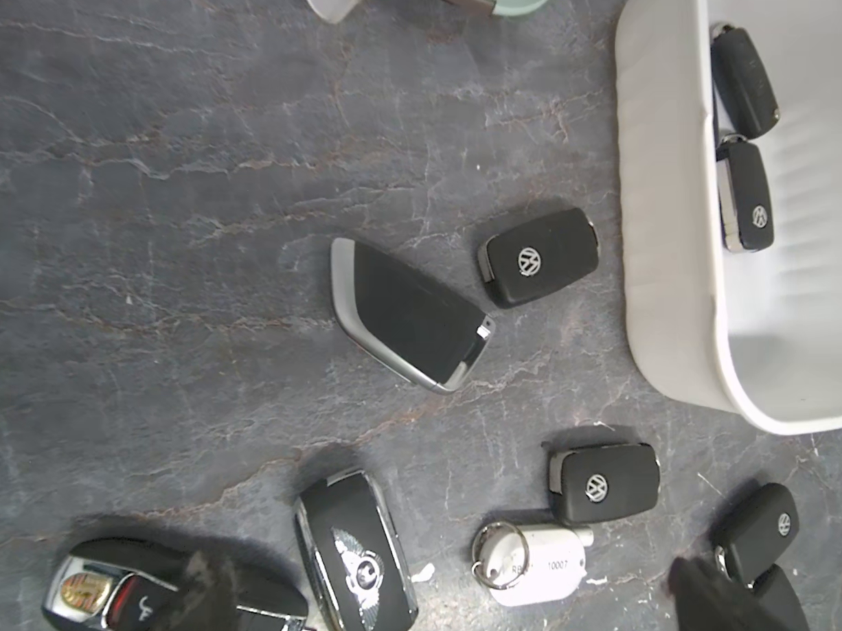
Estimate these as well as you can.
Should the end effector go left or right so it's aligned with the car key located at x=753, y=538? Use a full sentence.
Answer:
Horizontally, the car key located at x=753, y=538 is offset from the gripper to the right.
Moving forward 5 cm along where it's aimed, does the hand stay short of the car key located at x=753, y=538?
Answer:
Yes
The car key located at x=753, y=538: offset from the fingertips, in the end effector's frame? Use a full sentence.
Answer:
Move 17.6 cm to the right, 14.1 cm down and 12.3 cm forward.
